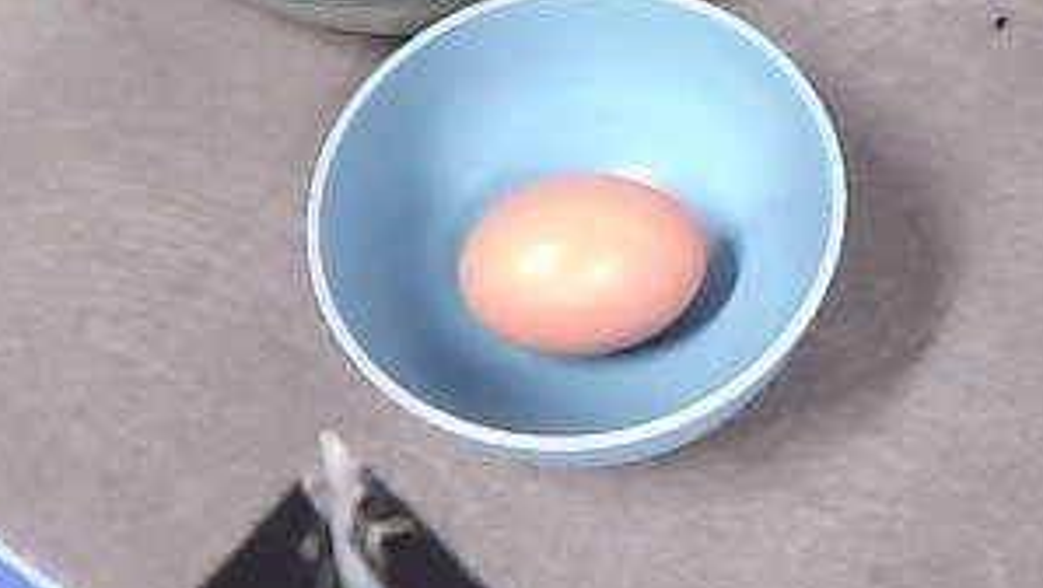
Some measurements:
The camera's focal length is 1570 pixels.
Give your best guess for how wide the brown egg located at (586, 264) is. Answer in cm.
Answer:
About 5.8 cm
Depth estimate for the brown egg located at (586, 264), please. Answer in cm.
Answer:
About 36.5 cm
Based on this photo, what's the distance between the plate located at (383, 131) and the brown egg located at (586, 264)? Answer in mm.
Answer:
About 59 mm
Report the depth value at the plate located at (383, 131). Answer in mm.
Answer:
About 382 mm
